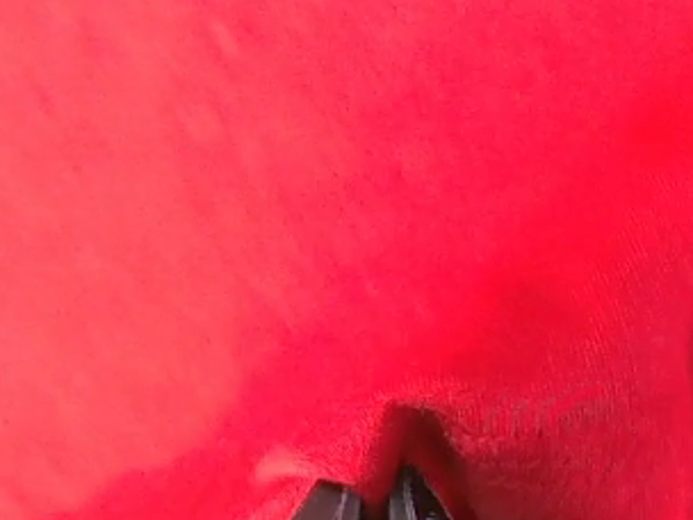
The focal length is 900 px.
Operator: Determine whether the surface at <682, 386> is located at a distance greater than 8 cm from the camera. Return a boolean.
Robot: True
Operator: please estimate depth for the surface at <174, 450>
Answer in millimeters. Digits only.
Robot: 241
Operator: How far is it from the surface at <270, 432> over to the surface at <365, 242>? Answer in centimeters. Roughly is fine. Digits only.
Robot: 6
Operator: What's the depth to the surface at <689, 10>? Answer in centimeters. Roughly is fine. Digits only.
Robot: 16
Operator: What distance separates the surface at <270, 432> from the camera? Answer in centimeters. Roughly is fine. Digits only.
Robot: 22
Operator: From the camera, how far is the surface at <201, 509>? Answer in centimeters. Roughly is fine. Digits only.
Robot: 24
